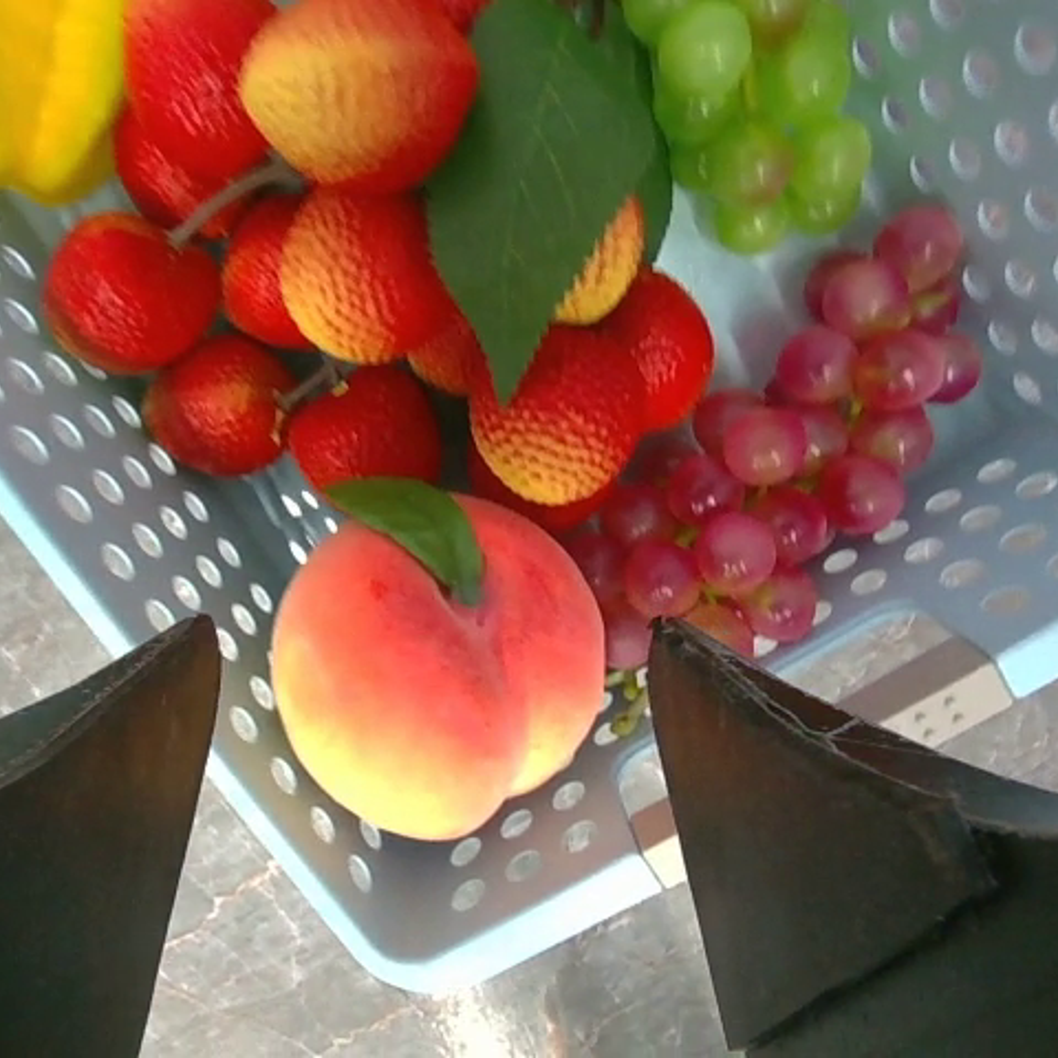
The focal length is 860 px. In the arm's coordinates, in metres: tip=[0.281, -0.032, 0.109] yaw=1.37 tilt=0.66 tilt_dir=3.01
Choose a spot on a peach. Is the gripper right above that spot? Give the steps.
Peach: pixel (428, 706)
Spot straight below the gripper: (437, 589)
Offset right in the image ≈ -0.001 m
Offset up in the image ≈ -0.021 m
Image right, in the arm's axes = (cos(yaw), sin(yaw)) = (cos(1.37), sin(1.37)) = (0.199, 0.980)
Image up, in the arm's axes = (-sin(yaw), cos(yaw)) = (-0.980, 0.199)
Move = offset right × image right + offset up × image up = -0.001 × (0.199, 0.980) + (-0.021) × (-0.980, 0.199) = (0.020, -0.005) m
New position = tip + move = (0.281, -0.032) + (0.020, -0.005) = (0.301, -0.037) m
Length of the move = √(0.020² + (-0.005)²) = 0.021 m
Lined up (within 0.02 m)? 0.021 ≥ 0.02, so no
